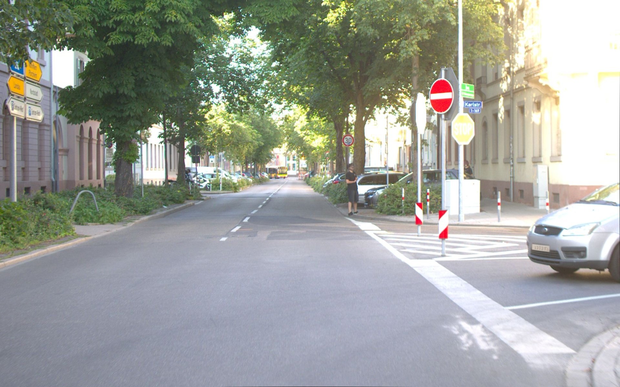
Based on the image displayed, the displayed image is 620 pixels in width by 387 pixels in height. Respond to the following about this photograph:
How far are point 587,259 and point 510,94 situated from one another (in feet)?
102

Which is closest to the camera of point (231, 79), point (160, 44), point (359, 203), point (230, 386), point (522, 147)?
point (230, 386)

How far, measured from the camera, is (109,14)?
113 ft

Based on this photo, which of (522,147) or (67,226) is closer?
(67,226)

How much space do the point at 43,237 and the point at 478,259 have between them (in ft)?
31.5

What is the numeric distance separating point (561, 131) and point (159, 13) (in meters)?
13.5

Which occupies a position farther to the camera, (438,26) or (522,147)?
(522,147)

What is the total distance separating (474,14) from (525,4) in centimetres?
774

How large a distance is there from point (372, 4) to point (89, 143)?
31.8 metres

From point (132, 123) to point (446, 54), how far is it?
1092 cm

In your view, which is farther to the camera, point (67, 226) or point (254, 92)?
point (254, 92)

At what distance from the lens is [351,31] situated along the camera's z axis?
39.8 m

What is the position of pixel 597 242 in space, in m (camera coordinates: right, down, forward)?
(3.73, 0.67, 14.25)

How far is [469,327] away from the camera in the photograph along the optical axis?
10.5 m

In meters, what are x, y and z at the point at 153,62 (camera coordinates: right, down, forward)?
(-5.20, -4.27, 37.35)

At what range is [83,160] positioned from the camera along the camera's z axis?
2322 inches

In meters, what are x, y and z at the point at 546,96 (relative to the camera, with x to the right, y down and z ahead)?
(8.19, -3.19, 37.99)

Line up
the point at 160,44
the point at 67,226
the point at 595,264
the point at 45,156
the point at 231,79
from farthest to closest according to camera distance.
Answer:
1. the point at 231,79
2. the point at 45,156
3. the point at 160,44
4. the point at 67,226
5. the point at 595,264

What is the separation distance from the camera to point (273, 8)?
35919 millimetres

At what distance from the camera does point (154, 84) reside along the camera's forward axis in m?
37.4

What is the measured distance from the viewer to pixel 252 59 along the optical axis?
61.0 m

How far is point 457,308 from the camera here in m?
11.7

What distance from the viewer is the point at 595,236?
14300 millimetres
